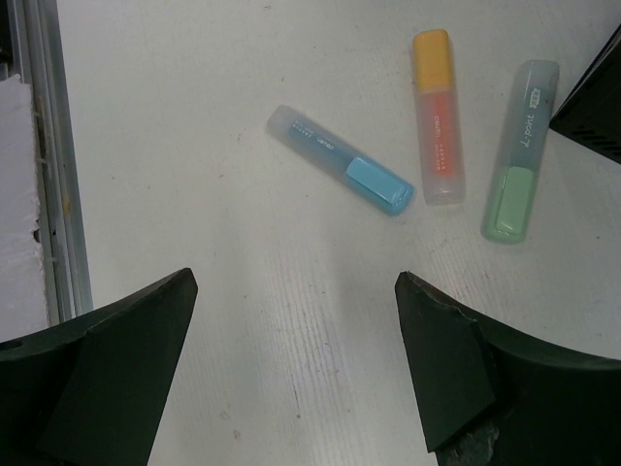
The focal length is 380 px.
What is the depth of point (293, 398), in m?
0.261
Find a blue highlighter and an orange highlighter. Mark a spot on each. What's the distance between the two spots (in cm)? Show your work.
Blue highlighter: at (372, 180), depth ≈ 25.1 cm
Orange highlighter: at (437, 96), depth ≈ 24.8 cm
Gap across the image ≈ 6.9 cm
Depth gap = 25.1 - 24.8 = 0.3 cm
Straight-line distance = √(gap across the image² + depth gap²) = √(6.9² + 0.3²) = 6.9 cm
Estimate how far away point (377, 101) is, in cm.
27.4
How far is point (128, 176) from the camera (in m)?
0.320
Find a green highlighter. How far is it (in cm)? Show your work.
Pixel: (514, 183)
Edges: (501, 242), (540, 61)
Apparent span = √((540 - 501)² + (242 - 61)²) = 185 px
Physical span ≈ 11.9 cm
Depth = focal length × physical span / apparent span = 380 × 11.9 / 185 = 24.4 cm
